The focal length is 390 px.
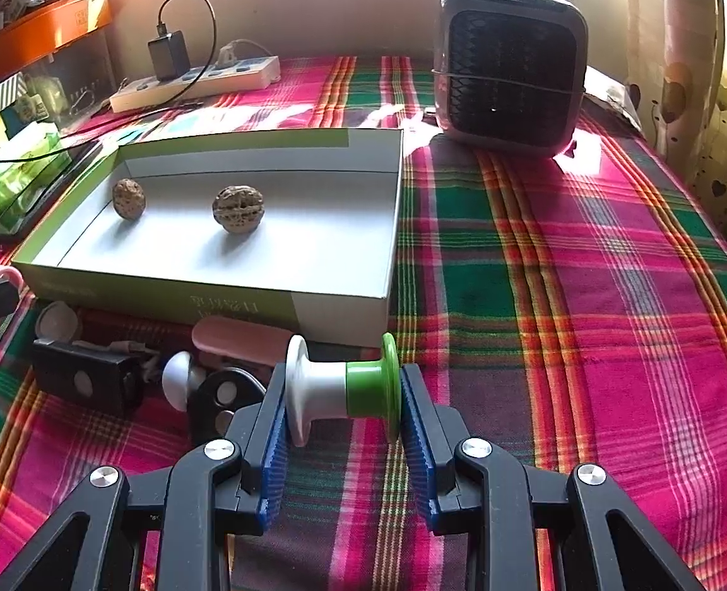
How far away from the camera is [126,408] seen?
145 millimetres

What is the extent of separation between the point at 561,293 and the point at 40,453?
11.29 inches

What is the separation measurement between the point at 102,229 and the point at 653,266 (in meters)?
0.390

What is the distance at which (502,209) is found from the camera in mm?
238

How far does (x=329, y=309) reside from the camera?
0.156 meters

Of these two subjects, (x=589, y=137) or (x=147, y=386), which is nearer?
(x=147, y=386)

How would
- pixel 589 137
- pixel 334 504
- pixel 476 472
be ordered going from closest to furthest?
pixel 476 472 → pixel 334 504 → pixel 589 137

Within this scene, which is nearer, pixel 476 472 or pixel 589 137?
pixel 476 472

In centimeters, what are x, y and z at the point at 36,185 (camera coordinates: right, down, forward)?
(-36.8, -12.1, 31.1)

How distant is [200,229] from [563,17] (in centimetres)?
29.1

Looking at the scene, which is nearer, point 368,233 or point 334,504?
point 334,504

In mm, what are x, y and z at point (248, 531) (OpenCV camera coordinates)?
(-23, 48, 66)

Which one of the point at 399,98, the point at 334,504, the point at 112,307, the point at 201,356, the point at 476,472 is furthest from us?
the point at 399,98

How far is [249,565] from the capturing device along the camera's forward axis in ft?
0.372

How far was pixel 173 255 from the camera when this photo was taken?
8.69 inches

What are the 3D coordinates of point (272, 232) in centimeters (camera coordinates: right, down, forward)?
(-5.5, -3.8, 22.9)

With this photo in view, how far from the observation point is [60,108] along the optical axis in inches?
16.84

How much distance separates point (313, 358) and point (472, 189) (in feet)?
0.534

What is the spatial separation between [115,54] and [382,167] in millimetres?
644

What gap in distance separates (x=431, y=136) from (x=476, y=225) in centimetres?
12.0

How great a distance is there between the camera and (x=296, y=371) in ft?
0.347

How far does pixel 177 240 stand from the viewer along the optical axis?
0.230 meters

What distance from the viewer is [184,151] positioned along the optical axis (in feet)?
0.874
